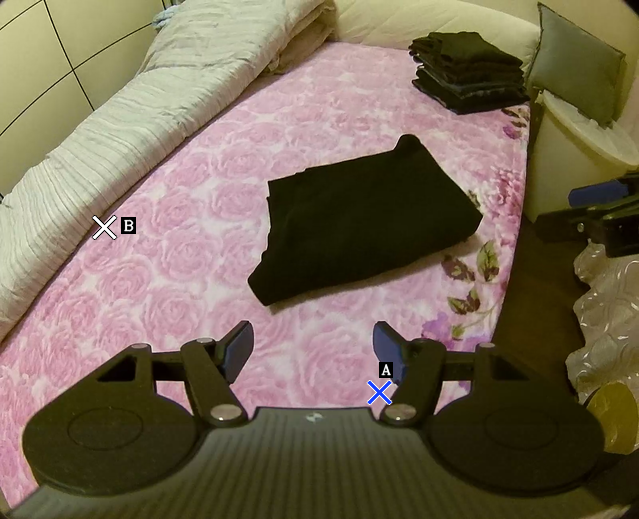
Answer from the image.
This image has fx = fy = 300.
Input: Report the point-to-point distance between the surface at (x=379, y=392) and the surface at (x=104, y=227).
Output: Close to 737 mm.
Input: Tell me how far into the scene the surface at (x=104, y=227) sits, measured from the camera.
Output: 629 mm from the camera.
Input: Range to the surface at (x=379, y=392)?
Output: 378 mm.
